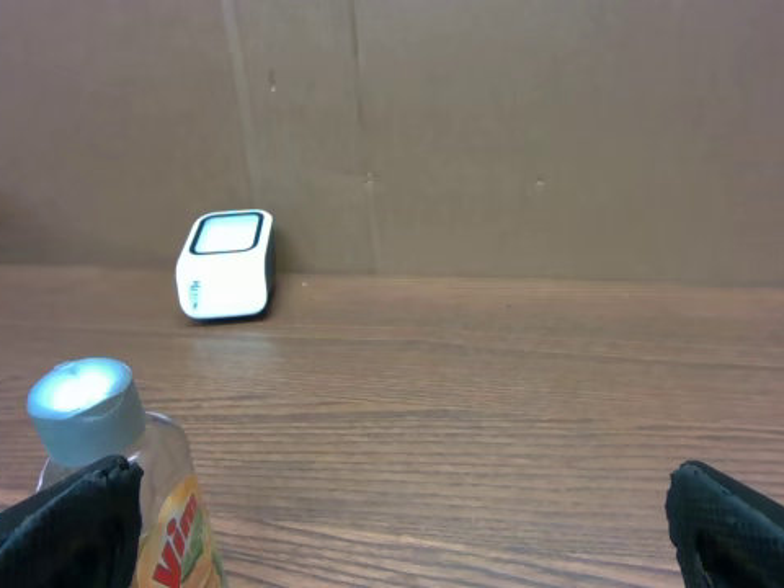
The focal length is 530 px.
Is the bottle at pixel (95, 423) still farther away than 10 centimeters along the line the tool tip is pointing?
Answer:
No.
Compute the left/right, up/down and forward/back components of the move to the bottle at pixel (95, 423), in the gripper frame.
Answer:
4.0 inches left, 1.4 inches down, 2.4 inches forward.
